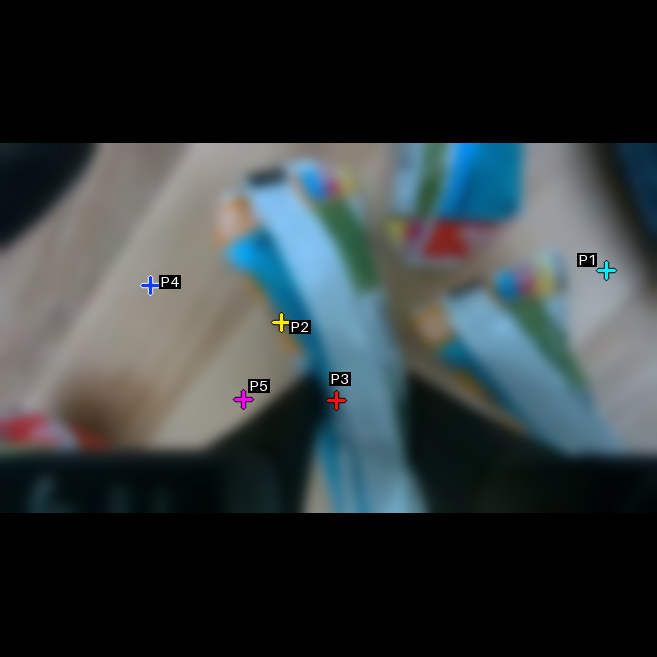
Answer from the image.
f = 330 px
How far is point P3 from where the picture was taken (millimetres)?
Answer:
95 millimeters
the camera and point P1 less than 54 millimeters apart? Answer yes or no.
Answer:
no
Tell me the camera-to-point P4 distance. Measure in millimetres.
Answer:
106 millimeters
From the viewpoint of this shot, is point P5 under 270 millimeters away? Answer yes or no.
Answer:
yes
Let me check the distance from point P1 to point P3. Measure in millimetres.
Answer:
92 millimeters
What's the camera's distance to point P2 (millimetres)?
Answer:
96 millimeters
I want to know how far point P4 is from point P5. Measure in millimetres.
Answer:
48 millimeters
